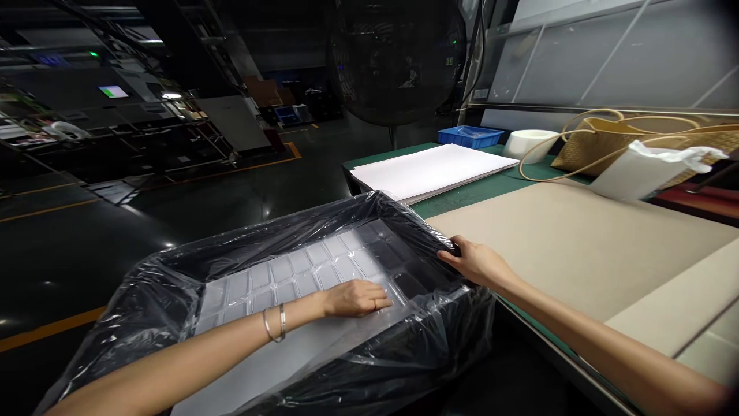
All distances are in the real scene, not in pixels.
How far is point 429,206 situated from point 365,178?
0.803 feet

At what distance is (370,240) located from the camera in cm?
51.6

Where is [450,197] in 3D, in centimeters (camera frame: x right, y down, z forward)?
(21.3, -4.0, 53.0)

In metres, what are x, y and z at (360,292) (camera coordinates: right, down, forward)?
(-0.027, 0.182, 0.298)

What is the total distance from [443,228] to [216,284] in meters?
0.581

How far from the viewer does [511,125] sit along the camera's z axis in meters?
0.821

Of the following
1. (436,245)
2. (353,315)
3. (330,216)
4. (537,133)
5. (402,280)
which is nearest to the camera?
(353,315)

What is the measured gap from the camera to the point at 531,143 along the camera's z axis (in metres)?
0.634

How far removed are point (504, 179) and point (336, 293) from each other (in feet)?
2.073

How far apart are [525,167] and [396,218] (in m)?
0.575

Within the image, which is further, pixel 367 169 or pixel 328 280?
pixel 367 169

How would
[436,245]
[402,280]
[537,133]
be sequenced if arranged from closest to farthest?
[436,245] < [402,280] < [537,133]

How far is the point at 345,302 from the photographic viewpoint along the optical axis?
0.291m

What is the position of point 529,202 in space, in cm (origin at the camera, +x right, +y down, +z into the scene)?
(37.5, -1.6, 45.2)

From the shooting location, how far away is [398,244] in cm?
49.4

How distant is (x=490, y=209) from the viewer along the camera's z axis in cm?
44.4

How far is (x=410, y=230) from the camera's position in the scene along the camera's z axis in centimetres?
40.7

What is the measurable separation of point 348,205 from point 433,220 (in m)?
0.223

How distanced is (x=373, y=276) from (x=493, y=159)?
642 mm

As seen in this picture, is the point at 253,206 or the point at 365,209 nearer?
the point at 365,209

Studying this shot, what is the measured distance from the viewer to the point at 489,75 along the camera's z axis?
76.0 centimetres

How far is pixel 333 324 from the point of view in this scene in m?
0.340

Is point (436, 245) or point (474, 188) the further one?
point (474, 188)
